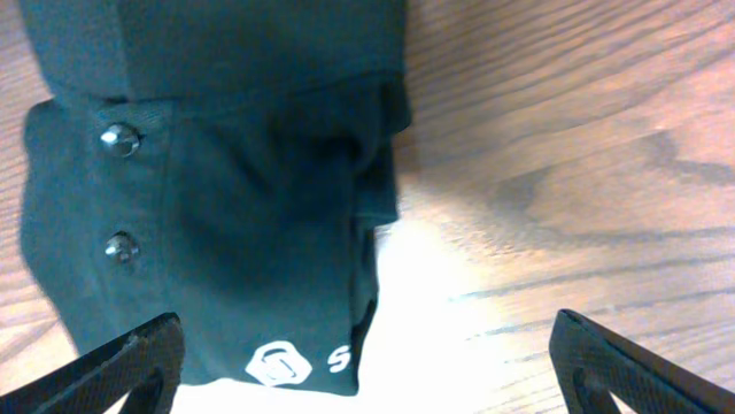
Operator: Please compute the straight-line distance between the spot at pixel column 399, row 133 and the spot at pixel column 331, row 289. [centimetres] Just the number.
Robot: 8.9
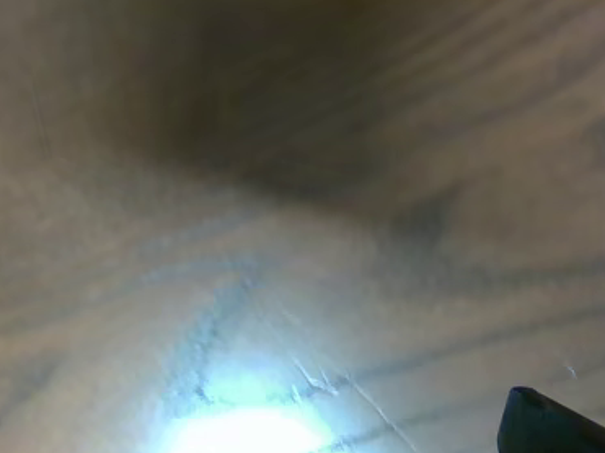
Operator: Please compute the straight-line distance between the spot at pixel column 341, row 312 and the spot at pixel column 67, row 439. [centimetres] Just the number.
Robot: 11.5
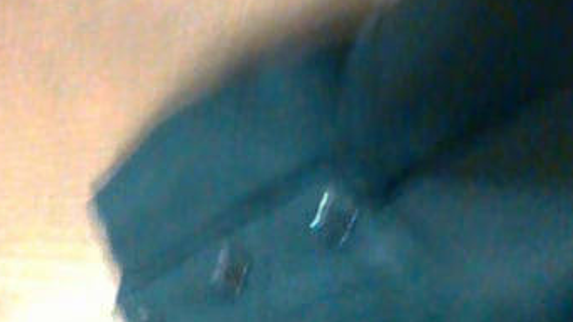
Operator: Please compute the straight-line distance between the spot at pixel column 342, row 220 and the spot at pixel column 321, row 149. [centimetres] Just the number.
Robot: 2.8
